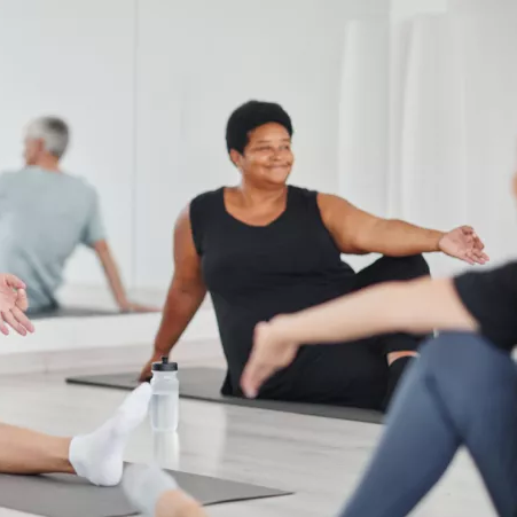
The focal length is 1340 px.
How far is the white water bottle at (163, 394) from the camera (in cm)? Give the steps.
Edge pixels: (164, 357), (164, 432)
Actual size: about 22.2 cm
Size in the image = 432 - 357 = 75 px
Depth = focal length * actual size / size in the image = 1340 * 22.2 / 75 = 396.6 cm
